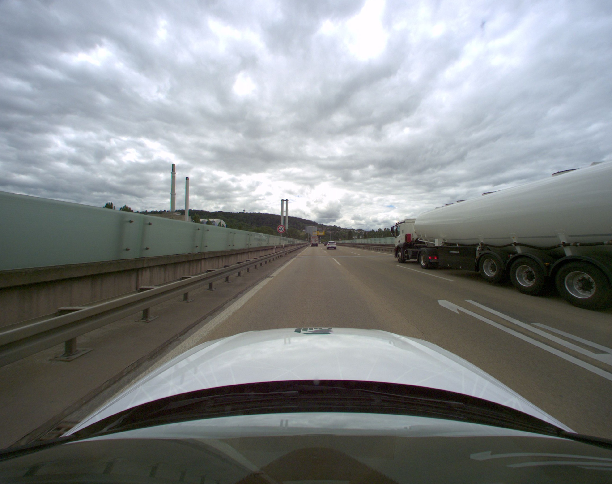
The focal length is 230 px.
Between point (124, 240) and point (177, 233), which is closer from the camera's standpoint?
point (124, 240)

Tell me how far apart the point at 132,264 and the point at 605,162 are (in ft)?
35.4

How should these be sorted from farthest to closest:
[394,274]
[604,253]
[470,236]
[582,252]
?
[394,274] → [470,236] → [582,252] → [604,253]

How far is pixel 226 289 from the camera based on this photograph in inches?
280

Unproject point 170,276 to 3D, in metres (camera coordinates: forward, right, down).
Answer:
(6.55, -4.00, 1.01)

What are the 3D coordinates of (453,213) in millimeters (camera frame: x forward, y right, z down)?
(10084, 6324, -1158)

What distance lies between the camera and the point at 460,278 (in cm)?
907

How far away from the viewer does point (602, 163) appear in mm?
5187

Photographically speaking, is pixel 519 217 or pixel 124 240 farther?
pixel 519 217

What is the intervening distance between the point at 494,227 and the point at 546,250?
4.84 ft

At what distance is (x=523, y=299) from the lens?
232 inches

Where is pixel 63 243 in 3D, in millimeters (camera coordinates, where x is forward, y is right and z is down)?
(3753, -4041, 48)

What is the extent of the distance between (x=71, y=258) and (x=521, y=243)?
10.9m

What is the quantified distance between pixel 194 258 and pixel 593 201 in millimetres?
10414

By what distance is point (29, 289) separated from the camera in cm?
329

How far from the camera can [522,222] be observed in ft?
21.8

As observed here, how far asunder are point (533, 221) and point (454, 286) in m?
2.78

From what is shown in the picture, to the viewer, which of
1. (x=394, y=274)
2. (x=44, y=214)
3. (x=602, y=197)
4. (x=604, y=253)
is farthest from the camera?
(x=394, y=274)

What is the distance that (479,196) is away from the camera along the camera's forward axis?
30.0 feet

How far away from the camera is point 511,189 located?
751cm

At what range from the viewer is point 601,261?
4.98 meters

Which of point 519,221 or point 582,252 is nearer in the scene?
point 582,252

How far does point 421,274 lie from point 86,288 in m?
11.0
